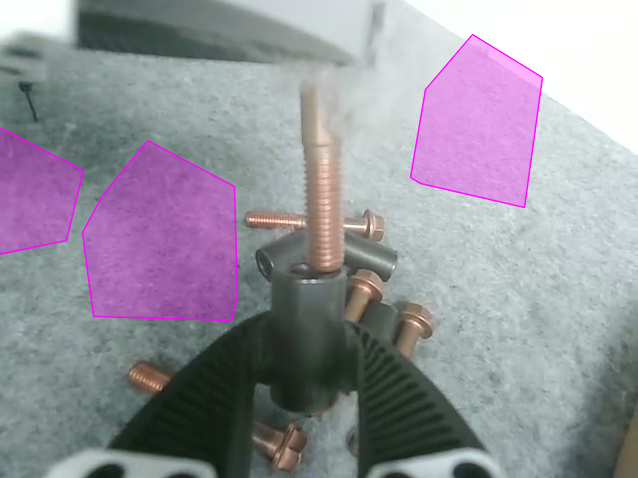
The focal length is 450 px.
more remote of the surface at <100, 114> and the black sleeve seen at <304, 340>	The surface at <100, 114>.
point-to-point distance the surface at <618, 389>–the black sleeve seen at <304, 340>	0.202 m.
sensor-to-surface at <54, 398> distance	0.162 m.
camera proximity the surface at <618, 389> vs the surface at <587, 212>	The surface at <618, 389>.
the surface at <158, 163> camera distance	0.242 m.
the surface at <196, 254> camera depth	0.214 m.
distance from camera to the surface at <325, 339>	0.108 m.
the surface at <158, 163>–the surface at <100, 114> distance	0.049 m.
